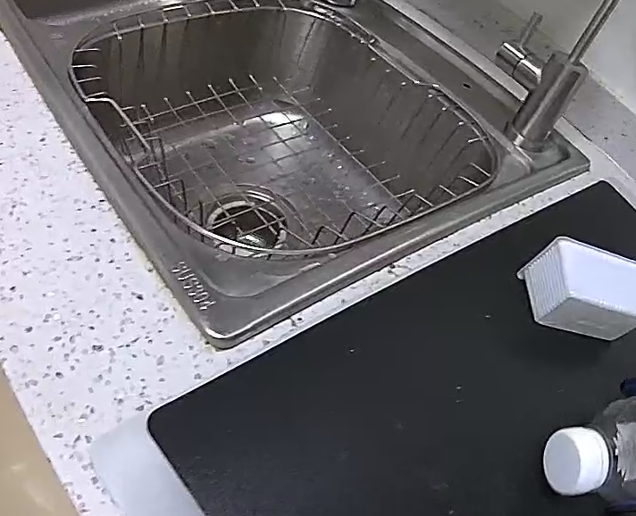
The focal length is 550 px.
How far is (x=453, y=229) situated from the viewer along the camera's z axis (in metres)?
0.35

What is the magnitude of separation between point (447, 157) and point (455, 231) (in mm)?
149

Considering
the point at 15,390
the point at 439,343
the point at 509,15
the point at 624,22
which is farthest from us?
the point at 509,15

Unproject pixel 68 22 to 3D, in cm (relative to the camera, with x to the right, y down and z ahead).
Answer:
(-37.5, -37.0, 71.6)

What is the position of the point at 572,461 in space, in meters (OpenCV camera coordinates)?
(0.115, 0.089, 0.216)

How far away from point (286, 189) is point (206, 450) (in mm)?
384

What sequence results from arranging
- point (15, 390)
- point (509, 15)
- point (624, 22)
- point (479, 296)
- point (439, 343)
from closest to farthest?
point (15, 390)
point (439, 343)
point (479, 296)
point (624, 22)
point (509, 15)

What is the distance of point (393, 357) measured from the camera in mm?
274

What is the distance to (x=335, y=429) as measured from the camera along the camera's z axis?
0.788 ft

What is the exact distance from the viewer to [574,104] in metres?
0.51

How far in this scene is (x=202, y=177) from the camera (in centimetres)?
55.8

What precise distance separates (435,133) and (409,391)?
297 millimetres

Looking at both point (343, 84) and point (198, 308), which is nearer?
point (198, 308)

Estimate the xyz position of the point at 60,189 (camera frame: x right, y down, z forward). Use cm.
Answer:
(-15.2, -4.6, 30.0)

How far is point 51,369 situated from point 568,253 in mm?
280

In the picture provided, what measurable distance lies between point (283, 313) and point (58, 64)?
0.30m

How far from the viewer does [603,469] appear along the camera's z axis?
213mm

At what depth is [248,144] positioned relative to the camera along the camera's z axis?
597mm

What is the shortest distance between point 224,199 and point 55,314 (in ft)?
1.04

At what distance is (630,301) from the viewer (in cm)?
29.4

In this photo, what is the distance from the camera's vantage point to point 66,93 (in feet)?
1.19

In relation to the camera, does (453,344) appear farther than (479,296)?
No

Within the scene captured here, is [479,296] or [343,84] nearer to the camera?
[479,296]
